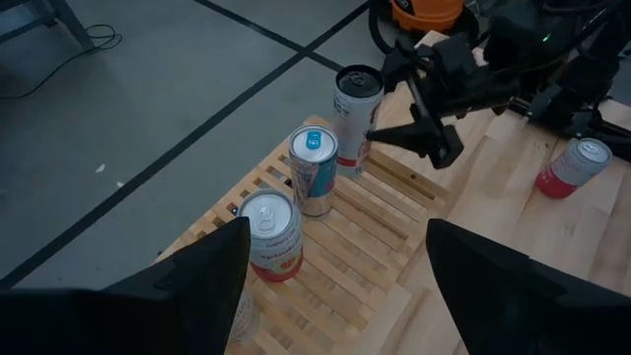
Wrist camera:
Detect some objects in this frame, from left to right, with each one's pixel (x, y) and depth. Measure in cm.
1. white and red can: [276, 239], 29.3 cm
2. silver and blue can: [314, 149], 32.9 cm
3. wooden slatted rack: [378, 219], 43.2 cm
4. white and red can: [584, 159], 55.3 cm

